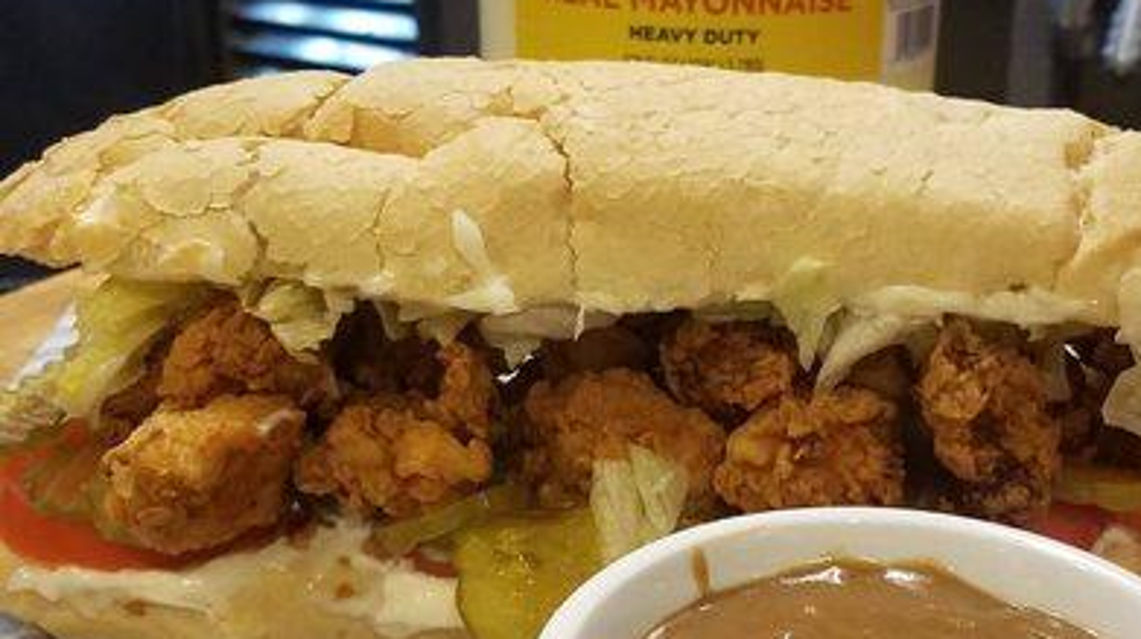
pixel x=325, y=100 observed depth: 53.7 cm
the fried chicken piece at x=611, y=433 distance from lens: 50.9 cm
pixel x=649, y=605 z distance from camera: 43.0 cm
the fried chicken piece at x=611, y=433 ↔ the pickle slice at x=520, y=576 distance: 3.4 cm
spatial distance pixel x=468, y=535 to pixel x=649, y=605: 9.2 cm
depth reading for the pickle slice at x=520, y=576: 50.5 cm
